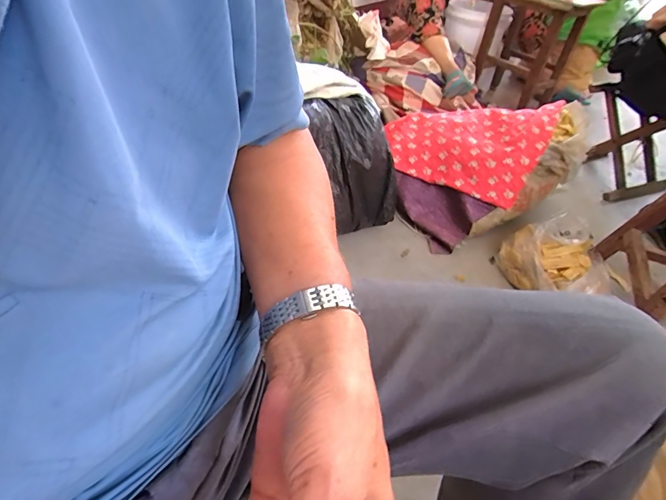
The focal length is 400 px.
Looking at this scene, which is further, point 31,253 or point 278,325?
point 278,325

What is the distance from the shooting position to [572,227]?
1118mm

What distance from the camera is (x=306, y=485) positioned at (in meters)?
0.17

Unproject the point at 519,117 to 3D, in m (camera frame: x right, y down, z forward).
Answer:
(0.517, -0.367, 1.129)

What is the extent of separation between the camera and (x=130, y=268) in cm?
18.4

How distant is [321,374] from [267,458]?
2.10 inches

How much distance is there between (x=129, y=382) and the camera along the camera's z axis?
198mm

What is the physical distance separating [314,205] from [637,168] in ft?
5.66

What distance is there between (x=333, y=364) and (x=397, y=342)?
141 mm

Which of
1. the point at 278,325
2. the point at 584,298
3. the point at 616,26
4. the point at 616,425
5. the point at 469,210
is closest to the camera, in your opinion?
the point at 278,325

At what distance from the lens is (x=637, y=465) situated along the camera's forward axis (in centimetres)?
39.4

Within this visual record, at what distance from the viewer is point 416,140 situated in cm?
118.0

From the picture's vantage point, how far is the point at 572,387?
0.30 m

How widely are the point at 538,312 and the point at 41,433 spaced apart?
0.33 m

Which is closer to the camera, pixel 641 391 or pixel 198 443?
pixel 198 443

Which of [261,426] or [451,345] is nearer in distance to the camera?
[261,426]

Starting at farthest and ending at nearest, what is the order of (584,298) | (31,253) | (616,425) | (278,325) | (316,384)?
(584,298) > (616,425) > (278,325) > (316,384) > (31,253)

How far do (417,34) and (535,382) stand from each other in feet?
5.65

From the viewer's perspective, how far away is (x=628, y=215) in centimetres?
125.6

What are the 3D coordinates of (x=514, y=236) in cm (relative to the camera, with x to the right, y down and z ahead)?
(50.1, -3.6, 112.7)

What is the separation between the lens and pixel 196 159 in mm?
217

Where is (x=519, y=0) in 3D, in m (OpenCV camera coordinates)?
(0.780, -1.041, 1.701)

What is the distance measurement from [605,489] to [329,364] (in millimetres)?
388
